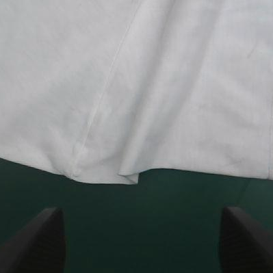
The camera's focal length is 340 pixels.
whats the distance to the T-shirt @ x=123, y=84 from the gripper fingers
Use centimetres.
12.6
